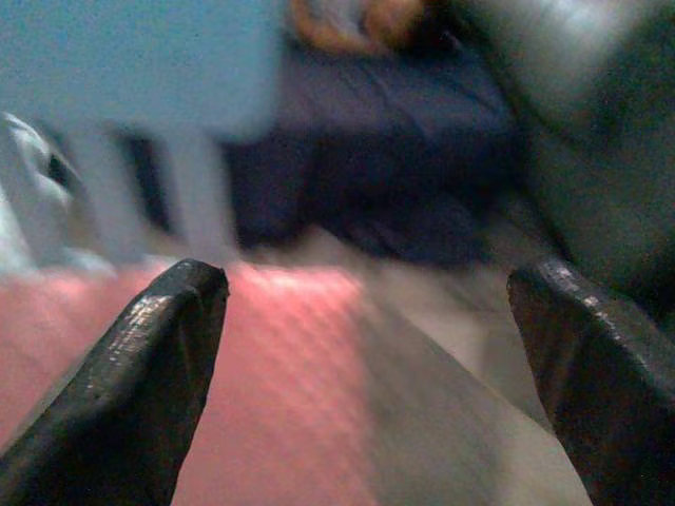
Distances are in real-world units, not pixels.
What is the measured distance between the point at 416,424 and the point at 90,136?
56.6 centimetres

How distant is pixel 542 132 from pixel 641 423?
81.6 centimetres

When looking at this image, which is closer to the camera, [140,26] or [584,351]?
[584,351]

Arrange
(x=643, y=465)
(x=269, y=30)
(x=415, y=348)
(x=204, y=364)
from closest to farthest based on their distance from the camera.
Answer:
(x=643, y=465)
(x=204, y=364)
(x=269, y=30)
(x=415, y=348)

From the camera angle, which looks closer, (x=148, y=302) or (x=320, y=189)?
(x=148, y=302)

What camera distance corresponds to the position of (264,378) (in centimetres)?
30.7

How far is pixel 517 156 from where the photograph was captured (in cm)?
82.7

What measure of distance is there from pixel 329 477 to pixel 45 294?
261mm

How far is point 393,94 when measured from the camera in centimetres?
82.5

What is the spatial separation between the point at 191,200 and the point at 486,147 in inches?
23.64

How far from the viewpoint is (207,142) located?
346 mm

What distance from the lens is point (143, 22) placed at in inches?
11.40

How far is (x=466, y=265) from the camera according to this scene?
830 mm

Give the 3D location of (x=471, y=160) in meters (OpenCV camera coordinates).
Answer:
(0.253, -0.171, 0.809)

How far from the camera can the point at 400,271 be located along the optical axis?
824 millimetres

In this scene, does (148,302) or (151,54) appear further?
(151,54)

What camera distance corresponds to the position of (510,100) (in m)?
0.833

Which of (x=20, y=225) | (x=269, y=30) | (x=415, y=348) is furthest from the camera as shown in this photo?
(x=415, y=348)

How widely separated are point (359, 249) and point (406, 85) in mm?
338

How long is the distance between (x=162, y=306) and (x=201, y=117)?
0.293 metres

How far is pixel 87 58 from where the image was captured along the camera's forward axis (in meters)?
0.305

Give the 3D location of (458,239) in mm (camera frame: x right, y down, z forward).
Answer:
(230, -21, 822)

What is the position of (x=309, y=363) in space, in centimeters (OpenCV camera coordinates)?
(-2.2, 8.5, 32.6)
